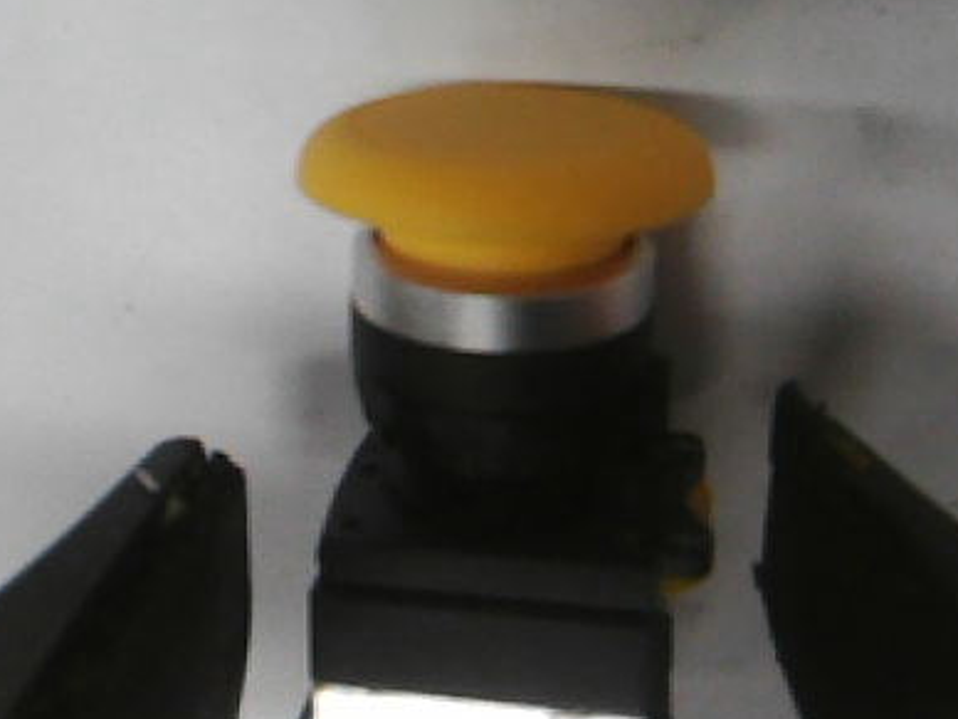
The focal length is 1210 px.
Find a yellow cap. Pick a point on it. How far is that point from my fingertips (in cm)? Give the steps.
Where the fingertips would meet: pixel (505, 522), depth: about 11.7 cm
Yellow cap: pixel (495, 186), depth: about 10.3 cm
Ahead = object depth - fingertip depth = 10.3 - 11.7 = -1.4 cm
Right of the fingertips: about -0.1 cm
Down from the fingertips: about -3.2 cm
Straight-line distance = sqrt(ahead^2 + right^2 + down^2) = sqrt((-1.4)^2 + (-0.1)^2 + (-3.2)^2) = 3.5 cm
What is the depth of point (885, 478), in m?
0.098
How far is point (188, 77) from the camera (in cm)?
13.6
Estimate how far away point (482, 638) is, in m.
0.107
